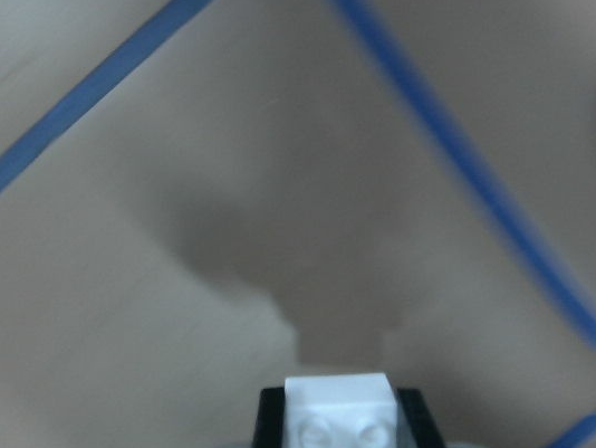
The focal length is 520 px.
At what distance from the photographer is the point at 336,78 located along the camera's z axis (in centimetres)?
20.7

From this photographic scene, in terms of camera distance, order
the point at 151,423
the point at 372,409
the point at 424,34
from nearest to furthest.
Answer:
1. the point at 372,409
2. the point at 424,34
3. the point at 151,423

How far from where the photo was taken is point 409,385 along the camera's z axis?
8.81 inches

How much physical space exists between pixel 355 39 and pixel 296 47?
0.02 m

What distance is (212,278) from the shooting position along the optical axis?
0.22m

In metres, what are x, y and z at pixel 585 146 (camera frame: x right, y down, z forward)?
(0.116, -0.031, 0.208)

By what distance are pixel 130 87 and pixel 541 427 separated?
0.23 metres

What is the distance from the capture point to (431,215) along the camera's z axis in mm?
214

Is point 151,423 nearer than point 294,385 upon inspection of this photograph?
No

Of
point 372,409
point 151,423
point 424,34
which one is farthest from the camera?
point 151,423

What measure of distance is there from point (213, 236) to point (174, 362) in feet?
0.19

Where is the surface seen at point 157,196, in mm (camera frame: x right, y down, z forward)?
(-58, -12, 216)

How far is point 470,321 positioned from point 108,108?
0.17 metres

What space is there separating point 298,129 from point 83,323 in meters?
0.12

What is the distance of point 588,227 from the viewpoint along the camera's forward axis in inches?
8.35

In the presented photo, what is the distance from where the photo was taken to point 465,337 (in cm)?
22.0

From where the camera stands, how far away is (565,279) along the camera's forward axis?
0.21 metres

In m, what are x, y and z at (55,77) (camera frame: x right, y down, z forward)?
(-0.098, -0.059, 0.211)

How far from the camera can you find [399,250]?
0.708 ft

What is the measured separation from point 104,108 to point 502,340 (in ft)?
0.63

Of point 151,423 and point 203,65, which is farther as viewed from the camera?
point 151,423

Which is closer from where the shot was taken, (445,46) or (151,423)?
(445,46)

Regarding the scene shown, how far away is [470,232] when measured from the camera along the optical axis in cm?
21.4
